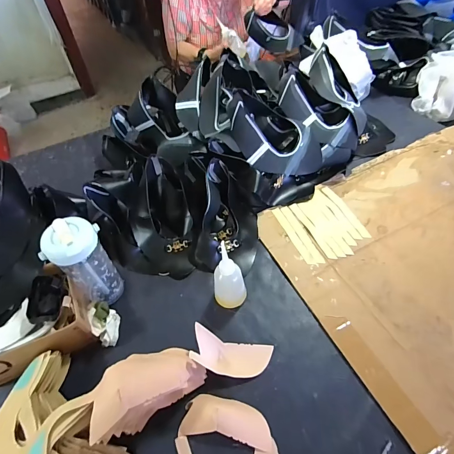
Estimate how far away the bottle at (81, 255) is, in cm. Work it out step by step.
Endpoints: (47, 227), (123, 290)
True size ≈ 19.7 cm
Apparent size = sqrt((123 - 47)^2 + (290 - 227)^2) = 99 px
Focal length ≈ 310 px
Distance from the camera = focal length * true size / apparent size = 310 * 19.7 / 99 = 61.7 cm
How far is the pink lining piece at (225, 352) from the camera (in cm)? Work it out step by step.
Endpoints: (194, 331), (271, 355)
True size ≈ 14.8 cm
Apparent size = sqrt((271 - 194)^2 + (355 - 331)^2) = 81 px
Distance from the camera = focal length * true size / apparent size = 310 * 14.8 / 81 = 56.6 cm
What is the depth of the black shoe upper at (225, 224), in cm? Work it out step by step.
Endpoints: (220, 159), (203, 270)
True size ≈ 27.0 cm
Apparent size = sqrt((220 - 203)^2 + (270 - 159)^2) = 112 px
Distance from the camera = focal length * true size / apparent size = 310 * 27.0 / 112 = 74.7 cm
